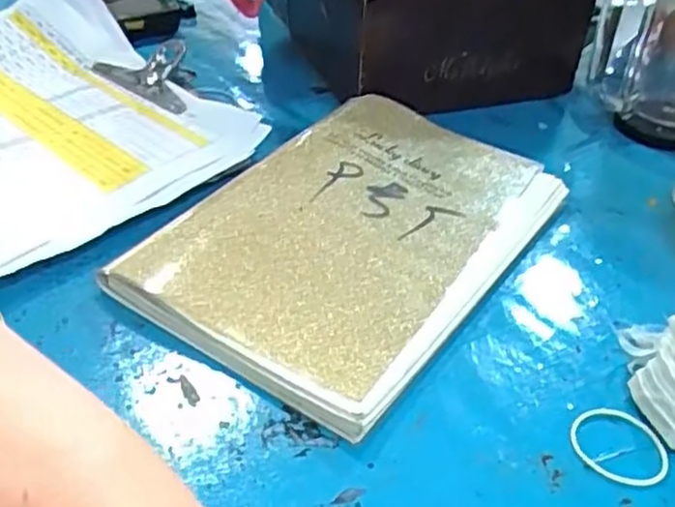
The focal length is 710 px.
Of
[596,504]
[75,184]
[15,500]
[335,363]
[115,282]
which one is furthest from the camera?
[75,184]

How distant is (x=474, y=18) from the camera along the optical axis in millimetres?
543

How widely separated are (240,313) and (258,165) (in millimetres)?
142

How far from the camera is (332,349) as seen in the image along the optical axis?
35.7 cm

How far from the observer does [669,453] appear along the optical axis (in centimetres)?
32.7

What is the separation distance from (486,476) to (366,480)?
5.4cm

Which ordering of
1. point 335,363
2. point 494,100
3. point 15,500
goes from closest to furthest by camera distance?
point 15,500
point 335,363
point 494,100

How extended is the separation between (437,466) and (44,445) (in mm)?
241

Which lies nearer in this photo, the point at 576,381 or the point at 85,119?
the point at 576,381

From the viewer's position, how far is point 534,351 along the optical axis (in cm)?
37.7

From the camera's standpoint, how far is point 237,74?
0.652m

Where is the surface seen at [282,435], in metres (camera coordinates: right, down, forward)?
(-0.025, 0.085, 0.333)

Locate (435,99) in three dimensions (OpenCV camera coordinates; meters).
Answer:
(0.079, -0.124, 0.573)

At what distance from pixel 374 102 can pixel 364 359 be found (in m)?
0.250

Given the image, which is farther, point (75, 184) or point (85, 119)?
point (85, 119)

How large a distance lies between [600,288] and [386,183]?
0.480 feet

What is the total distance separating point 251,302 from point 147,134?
8.16 inches

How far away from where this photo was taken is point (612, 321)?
15.65 inches

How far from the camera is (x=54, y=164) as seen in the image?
478mm

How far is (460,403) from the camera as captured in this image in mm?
349

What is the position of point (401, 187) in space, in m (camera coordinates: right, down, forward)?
(0.042, -0.043, 0.464)

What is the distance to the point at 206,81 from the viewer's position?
2.060 feet

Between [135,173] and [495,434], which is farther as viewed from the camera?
[135,173]
